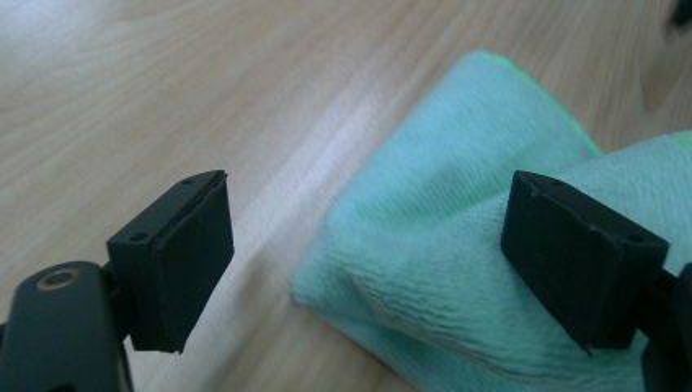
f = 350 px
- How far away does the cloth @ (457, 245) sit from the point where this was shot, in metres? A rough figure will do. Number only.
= 0.09
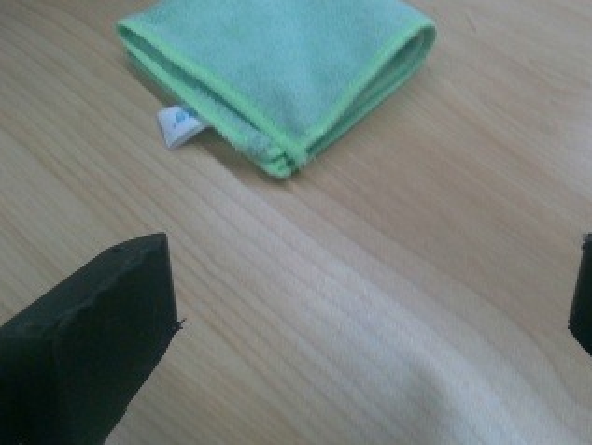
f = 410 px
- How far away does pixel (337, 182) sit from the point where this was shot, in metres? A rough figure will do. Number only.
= 0.19
